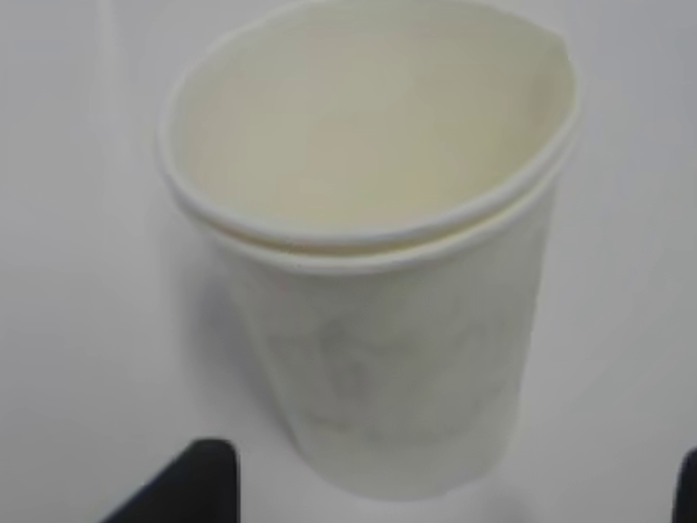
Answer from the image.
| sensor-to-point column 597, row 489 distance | 0.184 m |
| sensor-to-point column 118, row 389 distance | 0.219 m |
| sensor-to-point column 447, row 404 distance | 0.160 m |
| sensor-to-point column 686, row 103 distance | 0.279 m |
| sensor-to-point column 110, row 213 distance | 0.267 m |
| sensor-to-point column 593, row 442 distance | 0.193 m |
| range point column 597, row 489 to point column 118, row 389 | 0.108 m |
